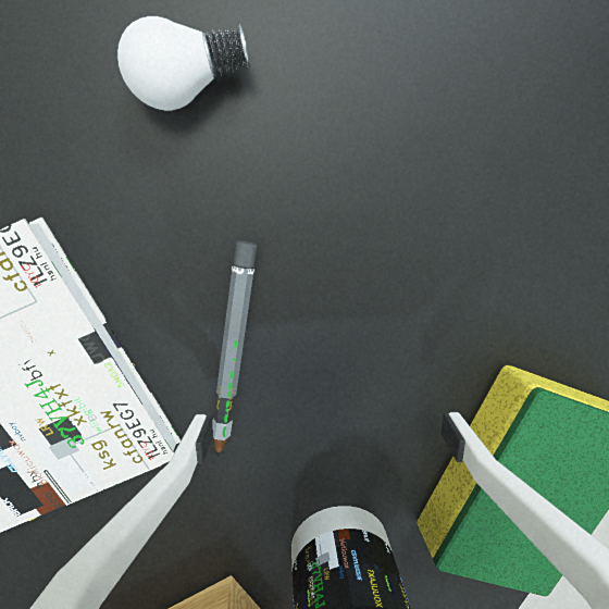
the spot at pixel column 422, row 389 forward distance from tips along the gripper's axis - 3.5 centimetres.
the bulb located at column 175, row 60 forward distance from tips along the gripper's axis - 0.7 centimetres.
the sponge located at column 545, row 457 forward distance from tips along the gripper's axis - 0.8 centimetres.
